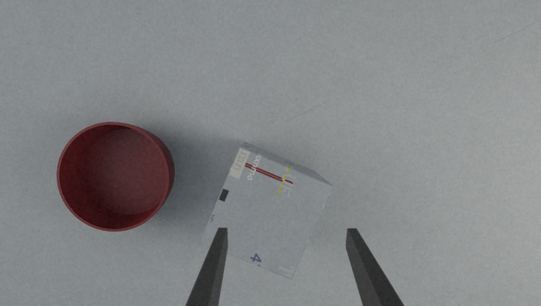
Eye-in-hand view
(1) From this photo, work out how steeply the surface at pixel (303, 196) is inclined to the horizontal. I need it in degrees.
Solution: 0
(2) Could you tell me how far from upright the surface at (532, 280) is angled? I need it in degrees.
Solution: 90
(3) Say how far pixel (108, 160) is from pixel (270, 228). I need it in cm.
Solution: 19.4
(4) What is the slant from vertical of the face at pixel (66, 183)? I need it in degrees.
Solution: 4
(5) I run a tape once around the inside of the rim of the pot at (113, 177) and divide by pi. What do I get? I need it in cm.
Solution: 9.8
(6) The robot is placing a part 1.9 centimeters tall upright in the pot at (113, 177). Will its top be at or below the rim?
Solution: Yes.
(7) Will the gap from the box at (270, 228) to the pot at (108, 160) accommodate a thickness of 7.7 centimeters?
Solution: No.
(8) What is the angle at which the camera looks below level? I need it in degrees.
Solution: 85
